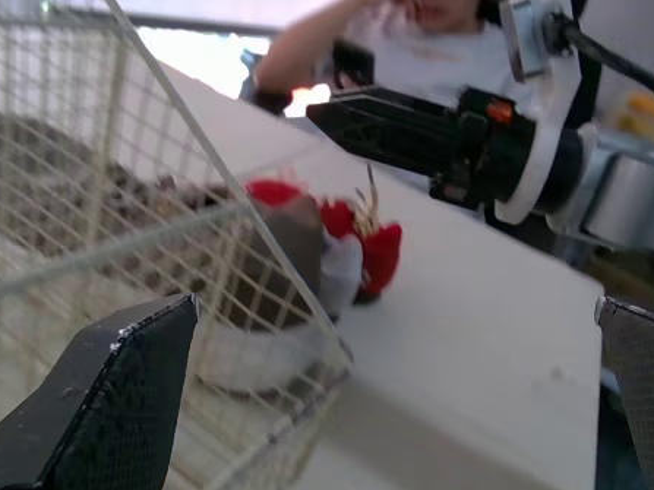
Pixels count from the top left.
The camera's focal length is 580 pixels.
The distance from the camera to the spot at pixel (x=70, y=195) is 30.4cm.
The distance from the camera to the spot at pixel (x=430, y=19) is 104.9cm.
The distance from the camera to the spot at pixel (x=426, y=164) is 29.5cm.
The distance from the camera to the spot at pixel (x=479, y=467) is 35.8cm.
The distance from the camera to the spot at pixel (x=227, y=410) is 33.1cm.
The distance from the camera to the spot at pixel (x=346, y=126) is 28.9cm.
